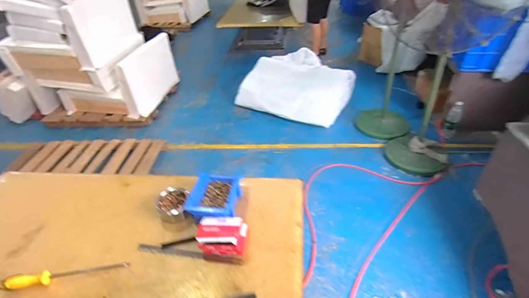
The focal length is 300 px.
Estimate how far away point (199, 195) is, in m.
0.860
